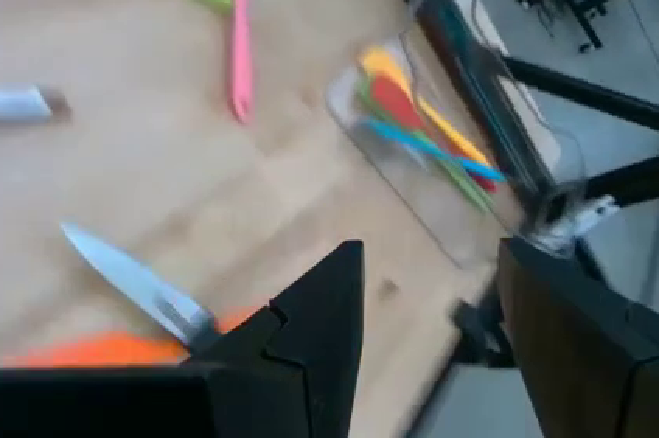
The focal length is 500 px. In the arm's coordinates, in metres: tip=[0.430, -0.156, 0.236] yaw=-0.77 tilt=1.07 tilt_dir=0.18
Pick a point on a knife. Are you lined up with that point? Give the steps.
Knife: at (160, 300)
Spot straight below the gripper: (68, 339)
Offset right in the picture ≈ 0.041 m
Offset up in the picture ≈ 0.024 m
Picture right, in the arm's axes = (cos(yaw), sin(yaw)) = (cos(-0.77), sin(-0.77)) = (0.718, -0.696)
Picture up, in the arm's axes = (-sin(yaw), cos(yaw)) = (0.696, 0.718)
Move = offset right · picture right + offset up · picture up = 0.041 · (0.718, -0.696) + 0.024 · (0.696, 0.718) = (0.046, -0.011) m
Target = tip + move = (0.430, -0.156) + (0.046, -0.011) = (0.476, -0.167) m
Length of the move = √(0.046² + (-0.011)²) = 0.047 m
Lined up (within 0.02 m)? 0.047 ≥ 0.02, so no
